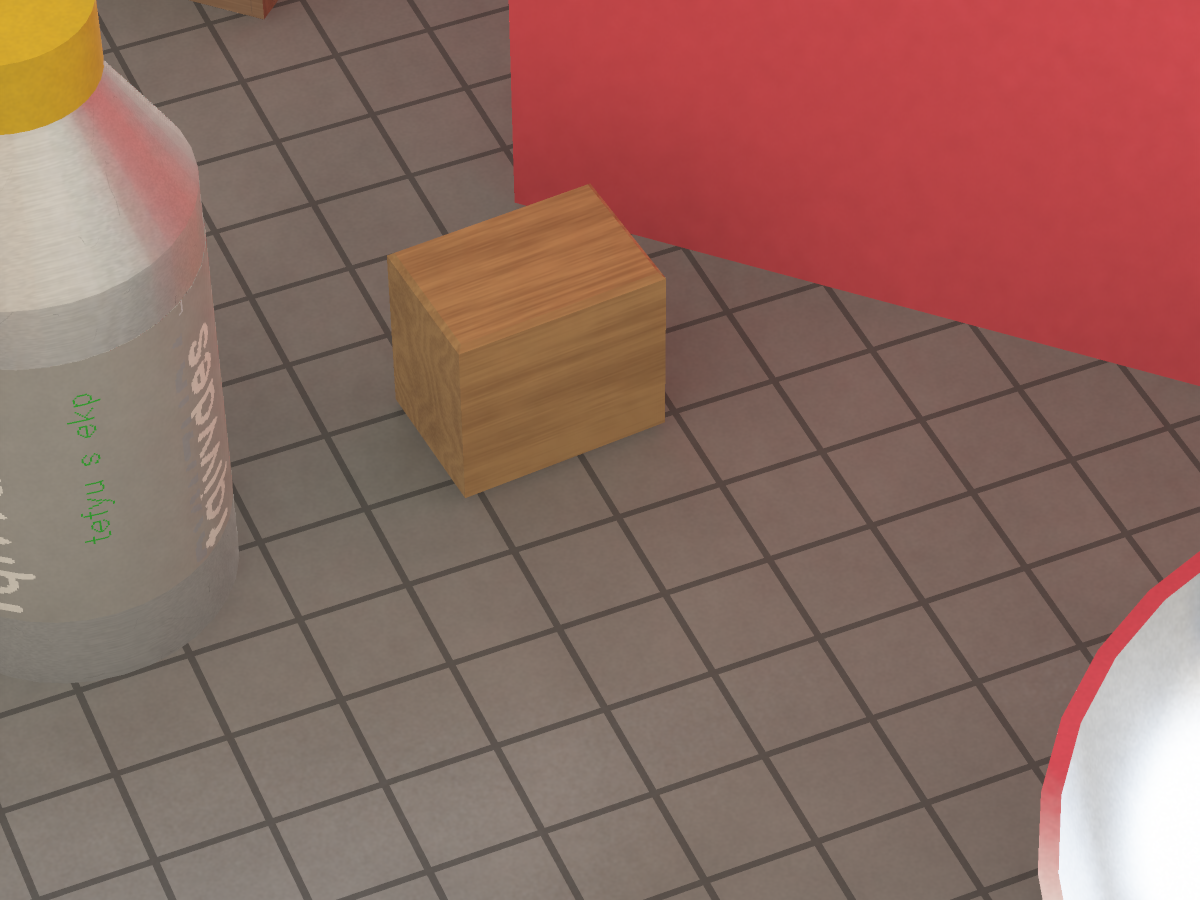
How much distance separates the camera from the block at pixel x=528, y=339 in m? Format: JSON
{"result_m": 0.629}
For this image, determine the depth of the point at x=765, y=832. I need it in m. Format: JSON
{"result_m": 0.597}
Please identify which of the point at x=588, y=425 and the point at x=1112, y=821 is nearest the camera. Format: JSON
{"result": "point at x=1112, y=821"}
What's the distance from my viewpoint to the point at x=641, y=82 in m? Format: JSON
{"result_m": 0.670}
